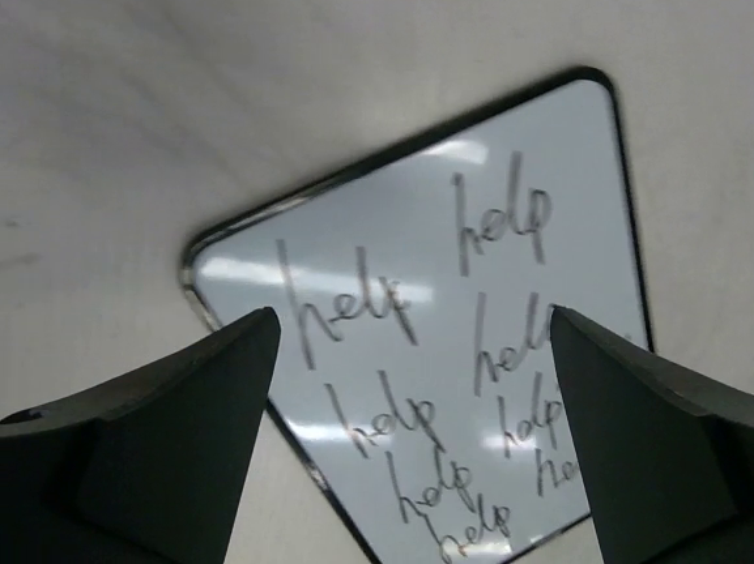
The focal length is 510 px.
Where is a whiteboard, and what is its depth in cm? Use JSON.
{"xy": [413, 270], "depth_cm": 23.9}
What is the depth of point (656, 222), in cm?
26.9
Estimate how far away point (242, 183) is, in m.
0.202
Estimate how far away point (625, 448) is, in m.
0.100
